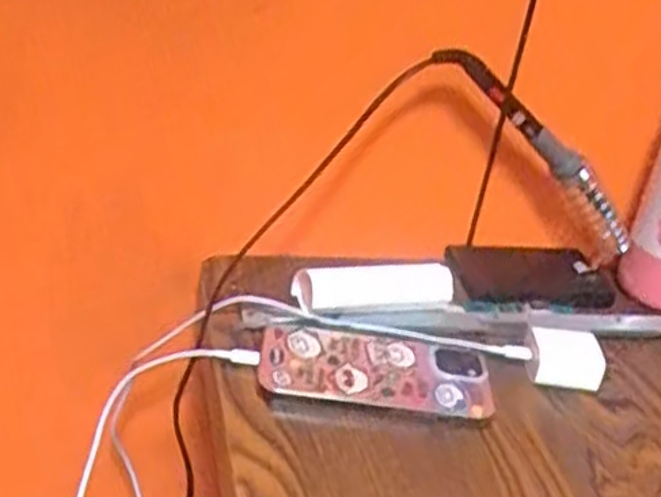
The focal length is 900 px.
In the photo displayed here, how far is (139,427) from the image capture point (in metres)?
0.735

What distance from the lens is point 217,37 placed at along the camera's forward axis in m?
0.494

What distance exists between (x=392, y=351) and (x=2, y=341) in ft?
1.292

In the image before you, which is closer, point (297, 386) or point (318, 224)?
point (297, 386)

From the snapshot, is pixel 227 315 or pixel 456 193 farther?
pixel 456 193

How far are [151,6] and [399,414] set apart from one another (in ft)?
0.882

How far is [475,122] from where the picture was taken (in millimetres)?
606

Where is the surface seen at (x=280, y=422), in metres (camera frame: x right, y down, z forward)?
(-0.029, 0.099, 0.512)

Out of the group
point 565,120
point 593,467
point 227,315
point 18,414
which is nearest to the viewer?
point 593,467

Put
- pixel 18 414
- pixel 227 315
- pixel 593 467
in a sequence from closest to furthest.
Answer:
pixel 593 467 → pixel 227 315 → pixel 18 414

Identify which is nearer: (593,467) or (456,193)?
(593,467)

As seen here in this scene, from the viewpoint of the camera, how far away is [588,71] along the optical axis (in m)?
0.618

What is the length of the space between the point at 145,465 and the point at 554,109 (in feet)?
1.433

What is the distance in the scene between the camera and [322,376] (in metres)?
0.531

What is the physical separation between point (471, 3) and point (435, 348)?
0.215 m

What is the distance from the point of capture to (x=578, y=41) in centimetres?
60.2

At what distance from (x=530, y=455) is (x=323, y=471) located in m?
0.121

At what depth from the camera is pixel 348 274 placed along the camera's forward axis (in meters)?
0.580

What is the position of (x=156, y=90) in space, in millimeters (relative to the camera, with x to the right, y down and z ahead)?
(-98, -90, 510)

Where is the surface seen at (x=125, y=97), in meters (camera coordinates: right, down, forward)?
(-0.110, -0.081, 0.482)

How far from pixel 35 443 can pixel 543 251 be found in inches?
20.88

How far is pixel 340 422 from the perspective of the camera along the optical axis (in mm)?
516

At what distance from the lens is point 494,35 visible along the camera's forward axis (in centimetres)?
58.6
